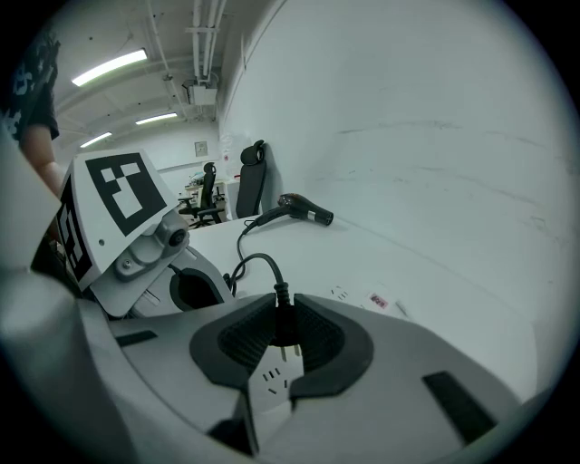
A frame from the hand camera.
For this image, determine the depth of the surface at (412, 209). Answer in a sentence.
The camera sees the surface at (412, 209) at a depth of 27.5 cm.
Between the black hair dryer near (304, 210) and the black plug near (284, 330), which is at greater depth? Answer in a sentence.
Between the black plug near (284, 330) and the black hair dryer near (304, 210), the one that lies farther from the camera is the black hair dryer.
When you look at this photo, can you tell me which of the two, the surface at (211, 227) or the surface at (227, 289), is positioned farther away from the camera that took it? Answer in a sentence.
Comparing the surface at (227, 289) and the surface at (211, 227), the more distant object is the surface at (211, 227).
